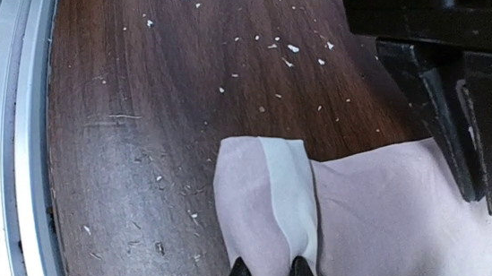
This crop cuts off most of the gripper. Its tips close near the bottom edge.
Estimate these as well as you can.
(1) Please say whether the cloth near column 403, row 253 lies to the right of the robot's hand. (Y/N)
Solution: Y
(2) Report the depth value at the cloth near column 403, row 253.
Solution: 97 millimeters
